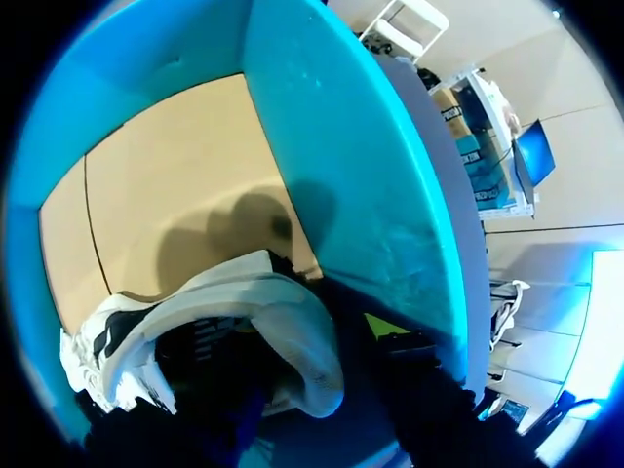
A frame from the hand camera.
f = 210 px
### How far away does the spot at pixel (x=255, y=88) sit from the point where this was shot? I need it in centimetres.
14.1cm

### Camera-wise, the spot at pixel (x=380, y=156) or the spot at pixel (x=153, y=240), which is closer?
the spot at pixel (x=380, y=156)

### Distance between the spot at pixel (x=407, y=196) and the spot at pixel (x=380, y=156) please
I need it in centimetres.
1.7cm

